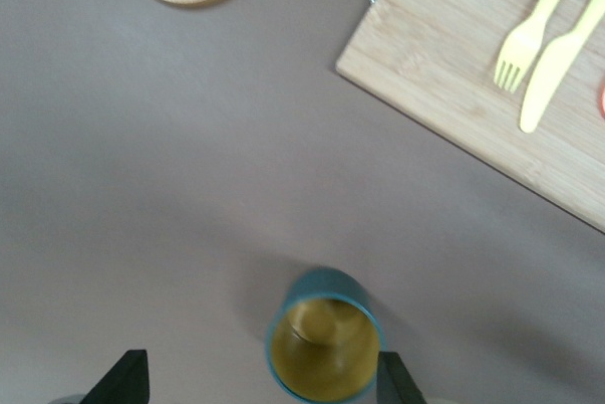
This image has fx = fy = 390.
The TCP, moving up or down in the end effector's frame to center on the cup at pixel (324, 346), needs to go 6.7 cm down.
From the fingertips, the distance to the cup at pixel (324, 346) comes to 21.0 cm.
